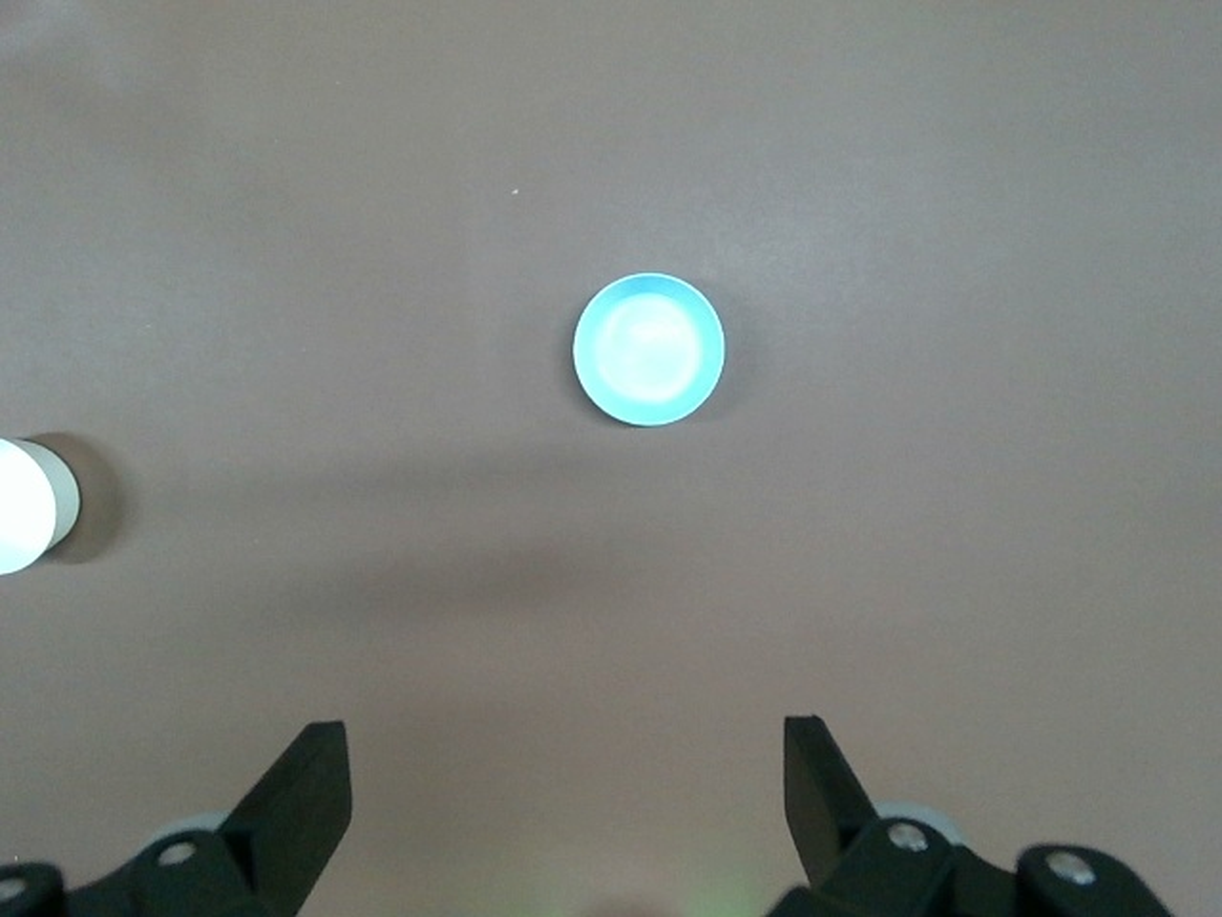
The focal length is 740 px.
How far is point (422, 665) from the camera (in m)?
0.684
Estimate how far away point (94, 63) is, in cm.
60.9
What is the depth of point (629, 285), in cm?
60.0
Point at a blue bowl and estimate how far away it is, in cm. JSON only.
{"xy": [650, 350], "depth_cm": 62.8}
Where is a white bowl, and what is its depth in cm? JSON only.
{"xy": [23, 505], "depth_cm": 60.5}
